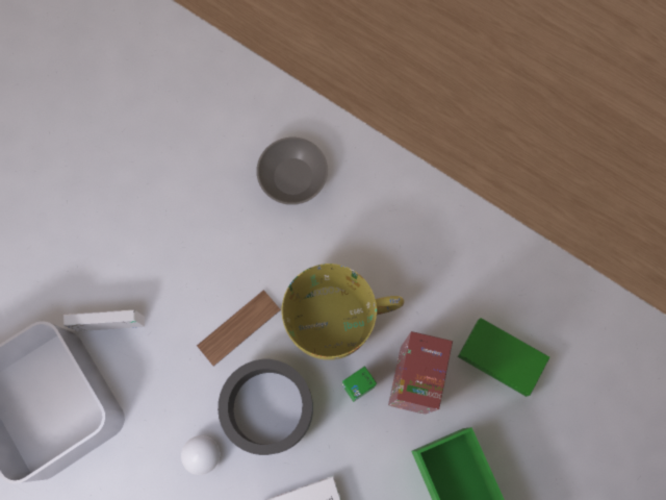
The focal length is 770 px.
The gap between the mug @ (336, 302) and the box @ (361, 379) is 17 mm.
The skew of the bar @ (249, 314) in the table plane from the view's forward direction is 50°.
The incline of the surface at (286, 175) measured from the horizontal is 0°.
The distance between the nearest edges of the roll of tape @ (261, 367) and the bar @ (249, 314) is 26 mm.
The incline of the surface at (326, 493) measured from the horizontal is 0°.
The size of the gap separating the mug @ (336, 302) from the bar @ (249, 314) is 15 mm.
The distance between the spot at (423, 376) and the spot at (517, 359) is 156 mm.
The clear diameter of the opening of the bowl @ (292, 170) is 77 mm.
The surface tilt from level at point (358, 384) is 0°.
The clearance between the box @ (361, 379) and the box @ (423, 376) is 18 mm.
